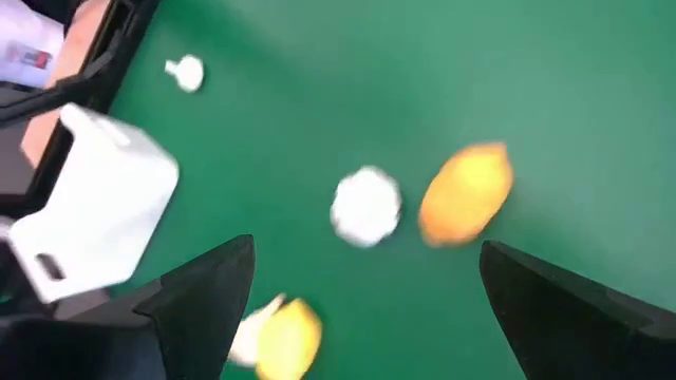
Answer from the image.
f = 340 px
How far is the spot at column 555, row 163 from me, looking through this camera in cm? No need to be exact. 25
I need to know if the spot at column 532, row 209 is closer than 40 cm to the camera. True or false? True.
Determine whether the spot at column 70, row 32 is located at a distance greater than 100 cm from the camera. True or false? False.
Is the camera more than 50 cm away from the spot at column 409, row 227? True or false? False.
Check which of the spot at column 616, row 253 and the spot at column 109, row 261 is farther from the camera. spot at column 109, row 261
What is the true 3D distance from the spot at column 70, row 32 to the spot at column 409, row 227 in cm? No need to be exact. 64
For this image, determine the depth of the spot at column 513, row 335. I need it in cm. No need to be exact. 9
